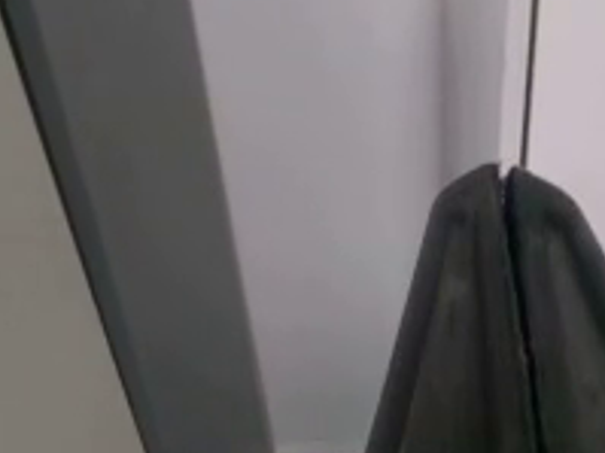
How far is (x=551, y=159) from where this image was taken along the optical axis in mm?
472

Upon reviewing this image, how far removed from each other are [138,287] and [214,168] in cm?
25.6

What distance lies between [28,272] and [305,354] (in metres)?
0.503

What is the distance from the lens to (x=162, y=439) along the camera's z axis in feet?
1.996

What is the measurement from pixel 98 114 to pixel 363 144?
354 millimetres

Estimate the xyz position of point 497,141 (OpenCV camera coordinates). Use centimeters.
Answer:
(9.6, -4.1, 48.1)

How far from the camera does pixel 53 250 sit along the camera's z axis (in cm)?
50.1

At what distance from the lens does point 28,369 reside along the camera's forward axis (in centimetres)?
55.9

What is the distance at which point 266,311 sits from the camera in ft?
3.100

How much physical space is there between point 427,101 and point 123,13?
1.012ft

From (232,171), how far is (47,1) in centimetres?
41.5

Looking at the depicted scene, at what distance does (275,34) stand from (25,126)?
1.117ft

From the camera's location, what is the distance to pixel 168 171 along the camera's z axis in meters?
0.649

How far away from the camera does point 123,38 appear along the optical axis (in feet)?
1.821

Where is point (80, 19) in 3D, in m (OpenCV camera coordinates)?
(-0.101, -0.096, 0.482)

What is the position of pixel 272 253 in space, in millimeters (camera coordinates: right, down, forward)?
(-24, 25, 895)

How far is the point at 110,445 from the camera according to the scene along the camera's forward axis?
605mm

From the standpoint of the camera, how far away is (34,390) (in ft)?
1.874
